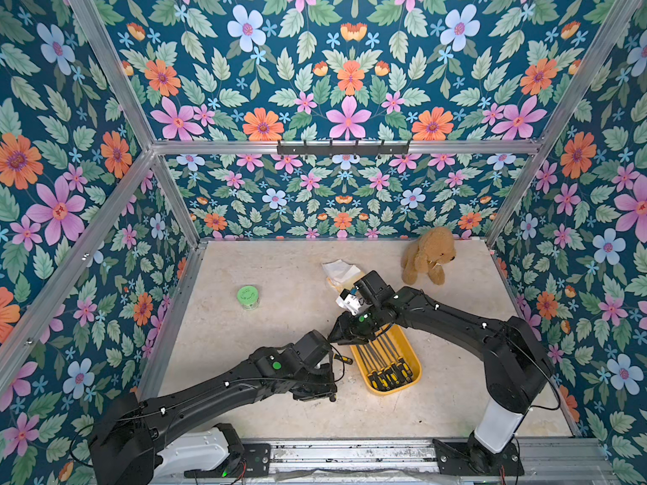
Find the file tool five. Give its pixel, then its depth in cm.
(383, 373), 87.7 cm
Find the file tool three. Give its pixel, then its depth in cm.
(390, 366), 89.4 cm
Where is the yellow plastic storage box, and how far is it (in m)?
(410, 359), 0.885 m
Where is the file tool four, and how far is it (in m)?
(390, 372), 0.871 m
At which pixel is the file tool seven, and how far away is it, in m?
(373, 374), 0.877 m
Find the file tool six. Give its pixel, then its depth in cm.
(380, 375), 87.7 cm
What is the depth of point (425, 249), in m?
0.968
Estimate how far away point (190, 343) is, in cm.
95.9
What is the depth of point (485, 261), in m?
1.182
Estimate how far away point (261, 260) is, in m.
1.175
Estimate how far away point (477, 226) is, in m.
1.221
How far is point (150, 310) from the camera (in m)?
0.988
